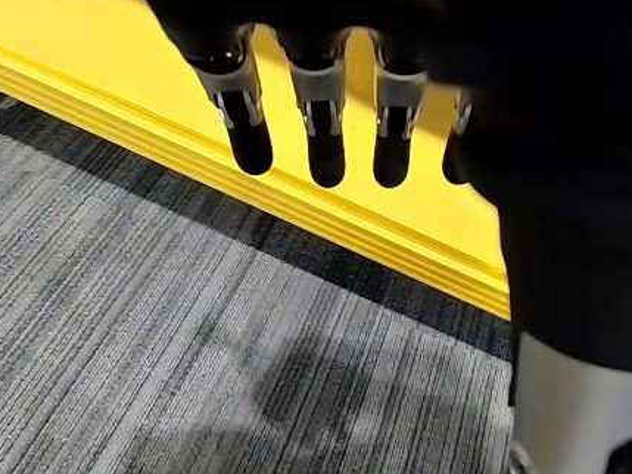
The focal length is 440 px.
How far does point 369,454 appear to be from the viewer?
45.4 cm

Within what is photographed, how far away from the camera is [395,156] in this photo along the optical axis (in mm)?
164

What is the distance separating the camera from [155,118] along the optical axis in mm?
435

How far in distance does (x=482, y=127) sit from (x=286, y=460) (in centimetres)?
47.2

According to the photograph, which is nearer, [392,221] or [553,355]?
[553,355]

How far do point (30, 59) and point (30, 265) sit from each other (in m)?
0.233

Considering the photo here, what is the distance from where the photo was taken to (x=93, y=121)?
465 mm

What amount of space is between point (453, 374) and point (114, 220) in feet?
1.499

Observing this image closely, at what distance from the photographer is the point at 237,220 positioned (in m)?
0.609

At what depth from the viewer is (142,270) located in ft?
1.865

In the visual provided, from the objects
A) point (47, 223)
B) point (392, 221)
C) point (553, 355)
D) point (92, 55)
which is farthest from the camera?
point (47, 223)

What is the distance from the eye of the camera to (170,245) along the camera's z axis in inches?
23.11

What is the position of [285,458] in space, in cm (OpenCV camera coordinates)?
(-3.3, 23.2, 45.4)

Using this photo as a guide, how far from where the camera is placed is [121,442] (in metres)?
0.474

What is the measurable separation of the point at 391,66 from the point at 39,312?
0.544m

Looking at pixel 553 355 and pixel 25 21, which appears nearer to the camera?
pixel 553 355

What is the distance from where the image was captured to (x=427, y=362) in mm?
508

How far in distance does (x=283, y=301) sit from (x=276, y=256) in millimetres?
62

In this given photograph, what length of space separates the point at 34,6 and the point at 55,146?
20.2cm

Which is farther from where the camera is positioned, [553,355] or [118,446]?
[118,446]

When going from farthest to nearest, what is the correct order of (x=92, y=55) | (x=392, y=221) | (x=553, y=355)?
1. (x=92, y=55)
2. (x=392, y=221)
3. (x=553, y=355)

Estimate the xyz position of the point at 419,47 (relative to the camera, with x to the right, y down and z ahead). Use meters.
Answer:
(0.014, -0.026, 0.063)

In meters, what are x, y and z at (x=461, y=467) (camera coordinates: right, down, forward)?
(0.157, 0.250, 0.444)
